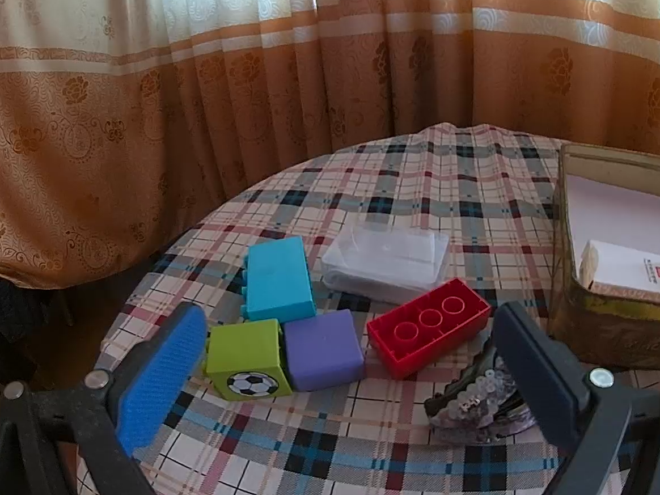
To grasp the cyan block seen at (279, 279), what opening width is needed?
42 millimetres

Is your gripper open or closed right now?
It is open.

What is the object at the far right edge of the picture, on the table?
It is an open box with a small pale block-like item inside.

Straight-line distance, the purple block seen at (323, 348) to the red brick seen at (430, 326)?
57 millimetres

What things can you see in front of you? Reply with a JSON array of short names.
["cyan block", "green block with a soccer ball picture", "purple block", "red block", "clear plastic container", "dark clip with clear beads", "open box", "small pale block-like item", "plaid tablecloth", "curtains"]

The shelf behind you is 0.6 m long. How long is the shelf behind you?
The shelf behind me is 0.6 m long.

